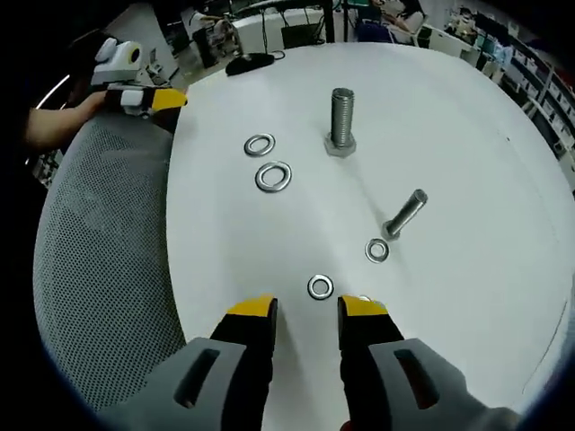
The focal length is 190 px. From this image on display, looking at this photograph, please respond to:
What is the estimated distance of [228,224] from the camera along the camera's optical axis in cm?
16.4

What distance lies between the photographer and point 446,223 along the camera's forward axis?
0.459ft

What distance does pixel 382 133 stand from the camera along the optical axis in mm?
192

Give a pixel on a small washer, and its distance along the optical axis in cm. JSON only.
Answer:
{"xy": [377, 250], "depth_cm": 14.0}

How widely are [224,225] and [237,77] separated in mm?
342

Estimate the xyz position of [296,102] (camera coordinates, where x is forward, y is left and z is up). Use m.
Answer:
(0.232, 0.003, 0.156)

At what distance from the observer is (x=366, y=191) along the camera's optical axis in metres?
0.16

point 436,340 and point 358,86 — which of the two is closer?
point 436,340

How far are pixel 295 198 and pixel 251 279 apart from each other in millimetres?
78

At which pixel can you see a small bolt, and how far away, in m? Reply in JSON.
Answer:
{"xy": [406, 215], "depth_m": 0.110}

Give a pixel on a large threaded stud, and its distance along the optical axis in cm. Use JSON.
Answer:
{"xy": [341, 121], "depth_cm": 14.7}

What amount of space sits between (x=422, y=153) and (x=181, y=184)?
28.4 cm

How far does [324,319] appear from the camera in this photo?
12.4 centimetres

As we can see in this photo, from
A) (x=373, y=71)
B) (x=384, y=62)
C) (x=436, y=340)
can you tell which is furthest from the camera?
(x=384, y=62)

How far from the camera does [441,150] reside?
0.17 metres

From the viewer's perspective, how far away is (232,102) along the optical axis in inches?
10.17

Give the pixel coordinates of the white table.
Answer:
(475, 135)

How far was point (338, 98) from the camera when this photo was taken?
12.7 cm

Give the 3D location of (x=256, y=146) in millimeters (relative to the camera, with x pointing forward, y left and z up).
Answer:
(200, 48, 76)

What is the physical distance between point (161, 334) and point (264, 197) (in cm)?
18.4

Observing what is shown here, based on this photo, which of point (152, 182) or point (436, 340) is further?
point (152, 182)
